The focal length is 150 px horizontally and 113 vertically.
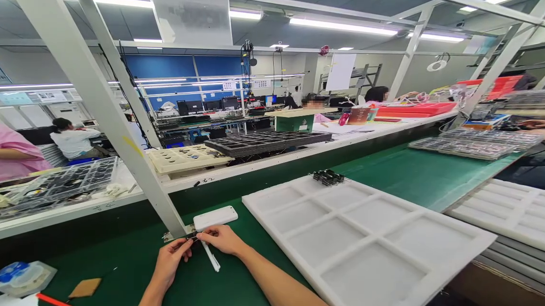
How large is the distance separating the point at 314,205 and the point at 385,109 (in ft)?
4.038

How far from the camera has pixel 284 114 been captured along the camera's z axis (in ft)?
2.679

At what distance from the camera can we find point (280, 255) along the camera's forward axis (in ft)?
1.329

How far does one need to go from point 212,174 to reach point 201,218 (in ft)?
0.729

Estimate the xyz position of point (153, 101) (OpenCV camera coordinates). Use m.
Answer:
(-2.607, -1.552, 2.805)

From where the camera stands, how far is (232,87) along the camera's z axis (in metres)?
3.334

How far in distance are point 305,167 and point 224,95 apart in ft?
9.768

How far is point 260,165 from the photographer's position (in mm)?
545

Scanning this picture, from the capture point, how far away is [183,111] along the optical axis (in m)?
3.136

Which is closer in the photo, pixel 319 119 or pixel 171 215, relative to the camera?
pixel 171 215

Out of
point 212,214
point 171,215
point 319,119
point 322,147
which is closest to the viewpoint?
point 171,215

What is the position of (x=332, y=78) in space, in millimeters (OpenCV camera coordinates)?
(386, -668, 1176)

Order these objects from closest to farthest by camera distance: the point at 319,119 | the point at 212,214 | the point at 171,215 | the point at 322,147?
the point at 171,215 < the point at 212,214 < the point at 322,147 < the point at 319,119

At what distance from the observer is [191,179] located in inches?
15.93

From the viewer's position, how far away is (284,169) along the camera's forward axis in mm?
1296

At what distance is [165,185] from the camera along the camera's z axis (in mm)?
360

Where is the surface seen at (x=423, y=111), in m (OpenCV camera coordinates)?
(1.039, -0.396, 1.403)

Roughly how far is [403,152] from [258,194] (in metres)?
1.190

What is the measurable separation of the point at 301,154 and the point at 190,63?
540.6 centimetres

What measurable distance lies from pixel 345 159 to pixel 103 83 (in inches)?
82.46

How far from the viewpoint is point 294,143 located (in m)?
0.565
